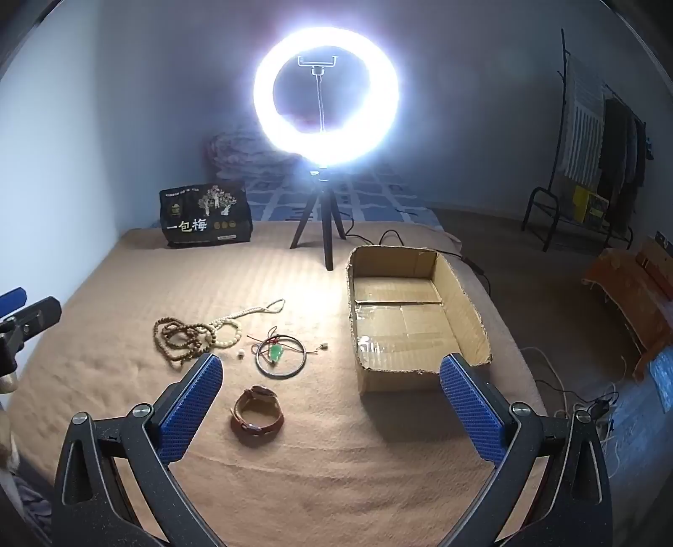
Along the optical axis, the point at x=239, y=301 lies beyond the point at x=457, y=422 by 177 mm.
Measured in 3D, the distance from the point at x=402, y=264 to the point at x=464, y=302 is 150 mm.
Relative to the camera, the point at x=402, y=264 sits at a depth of 467 mm.
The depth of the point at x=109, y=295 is 415 mm.
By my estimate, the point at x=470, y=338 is 318 mm from the camera.
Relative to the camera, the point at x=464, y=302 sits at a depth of 349 mm.
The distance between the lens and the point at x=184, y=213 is 543 mm.
